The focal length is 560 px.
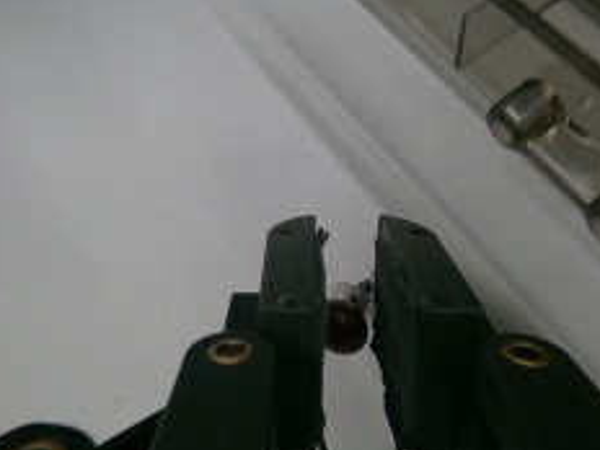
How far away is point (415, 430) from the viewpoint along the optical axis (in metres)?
0.075

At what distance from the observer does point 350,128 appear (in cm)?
16.7

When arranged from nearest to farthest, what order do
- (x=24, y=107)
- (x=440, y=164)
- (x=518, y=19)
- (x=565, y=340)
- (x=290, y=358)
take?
(x=290, y=358)
(x=518, y=19)
(x=565, y=340)
(x=440, y=164)
(x=24, y=107)

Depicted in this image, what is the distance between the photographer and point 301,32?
0.184 metres

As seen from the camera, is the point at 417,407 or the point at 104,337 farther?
the point at 104,337

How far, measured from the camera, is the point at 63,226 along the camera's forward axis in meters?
0.167

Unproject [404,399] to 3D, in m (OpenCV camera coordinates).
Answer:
(0.014, 0.024, 0.077)

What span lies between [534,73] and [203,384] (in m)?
0.083

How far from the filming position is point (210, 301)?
15.2cm

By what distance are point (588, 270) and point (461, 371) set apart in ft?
0.284

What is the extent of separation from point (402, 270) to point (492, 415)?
26mm

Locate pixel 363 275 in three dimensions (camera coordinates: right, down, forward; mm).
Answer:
(16, 13, 146)

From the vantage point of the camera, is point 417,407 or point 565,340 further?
point 565,340

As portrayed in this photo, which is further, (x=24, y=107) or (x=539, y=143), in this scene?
(x=24, y=107)

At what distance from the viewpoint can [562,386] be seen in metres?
0.062

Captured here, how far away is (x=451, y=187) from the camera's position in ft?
0.511

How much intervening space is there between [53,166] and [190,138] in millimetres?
45

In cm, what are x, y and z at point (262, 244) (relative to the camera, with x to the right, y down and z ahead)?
(-1.0, 0.5, 15.6)

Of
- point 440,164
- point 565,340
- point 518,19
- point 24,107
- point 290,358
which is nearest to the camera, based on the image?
point 290,358

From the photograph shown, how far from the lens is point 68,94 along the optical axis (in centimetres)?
18.7

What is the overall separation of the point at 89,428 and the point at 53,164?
83 millimetres

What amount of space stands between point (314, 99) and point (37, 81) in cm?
9.8

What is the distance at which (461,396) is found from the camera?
0.073 metres
